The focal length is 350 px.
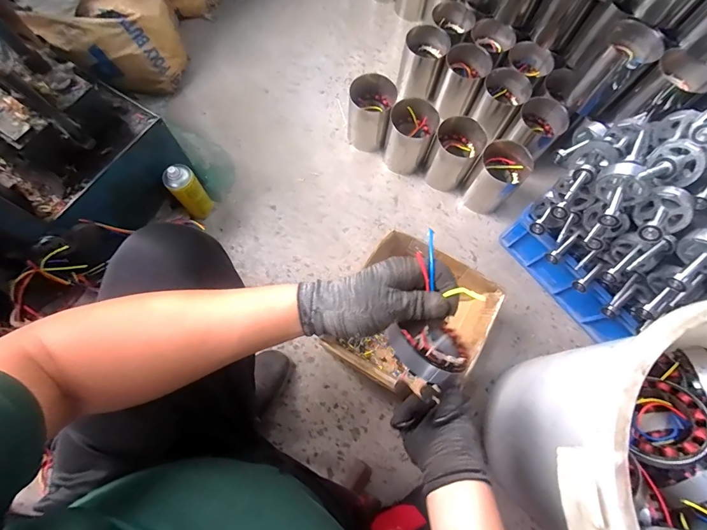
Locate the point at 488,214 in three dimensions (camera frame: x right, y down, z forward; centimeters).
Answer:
(37.4, -13.8, 97.8)

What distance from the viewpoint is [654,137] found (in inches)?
26.37

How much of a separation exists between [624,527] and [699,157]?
57.0cm

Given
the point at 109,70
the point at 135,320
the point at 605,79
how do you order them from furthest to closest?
the point at 109,70 > the point at 605,79 > the point at 135,320

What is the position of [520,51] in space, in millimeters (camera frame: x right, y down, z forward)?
(453, -581, 961)

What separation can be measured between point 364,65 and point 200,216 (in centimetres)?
67.7

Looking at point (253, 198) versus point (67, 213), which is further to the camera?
point (253, 198)

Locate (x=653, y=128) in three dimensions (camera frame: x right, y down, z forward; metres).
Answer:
(0.571, -0.258, 0.672)

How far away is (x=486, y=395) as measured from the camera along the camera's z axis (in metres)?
0.80

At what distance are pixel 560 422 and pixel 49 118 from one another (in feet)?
2.96

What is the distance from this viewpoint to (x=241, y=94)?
3.380 feet

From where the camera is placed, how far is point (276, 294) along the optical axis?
0.35m

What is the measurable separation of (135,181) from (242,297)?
547 millimetres

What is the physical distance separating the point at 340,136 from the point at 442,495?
0.90 metres

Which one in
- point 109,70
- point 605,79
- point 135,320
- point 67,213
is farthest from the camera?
point 109,70

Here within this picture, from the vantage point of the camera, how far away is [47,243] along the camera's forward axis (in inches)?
24.73

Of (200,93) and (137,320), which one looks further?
(200,93)

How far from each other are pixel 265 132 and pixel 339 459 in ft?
2.83

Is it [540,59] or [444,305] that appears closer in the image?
[444,305]

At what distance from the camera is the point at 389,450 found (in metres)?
0.78

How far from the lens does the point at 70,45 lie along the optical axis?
84.5cm

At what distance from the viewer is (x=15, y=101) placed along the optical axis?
1.894 feet

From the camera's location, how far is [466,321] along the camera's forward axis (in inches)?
31.06
